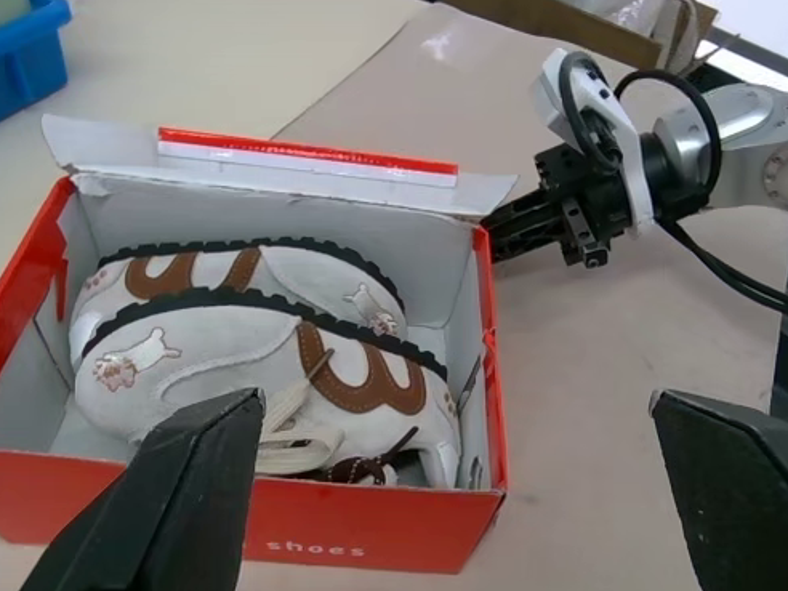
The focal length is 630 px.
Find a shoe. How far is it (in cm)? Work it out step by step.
Position in the image: (349, 388)
Endpoints: (90, 342), (458, 429)
Apparent size = sqrt((458 - 90)^2 + (429 - 342)^2) = 378 px
Physical size ≈ 15.4 cm
Depth = focal length * physical size / apparent size = 630 * 15.4 / 378 = 25.7 cm
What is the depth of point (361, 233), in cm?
31.3
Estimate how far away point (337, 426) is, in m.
0.245
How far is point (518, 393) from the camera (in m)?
0.347
